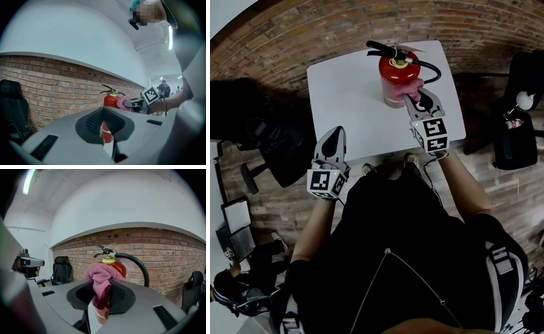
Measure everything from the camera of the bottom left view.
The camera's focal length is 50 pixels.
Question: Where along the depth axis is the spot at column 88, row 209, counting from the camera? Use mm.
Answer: 451 mm

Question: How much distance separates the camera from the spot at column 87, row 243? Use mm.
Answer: 646 mm

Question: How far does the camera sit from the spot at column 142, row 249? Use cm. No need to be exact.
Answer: 38 cm

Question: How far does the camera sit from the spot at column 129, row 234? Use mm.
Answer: 424 mm

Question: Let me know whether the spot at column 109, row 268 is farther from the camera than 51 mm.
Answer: yes

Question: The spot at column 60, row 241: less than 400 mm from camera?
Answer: no

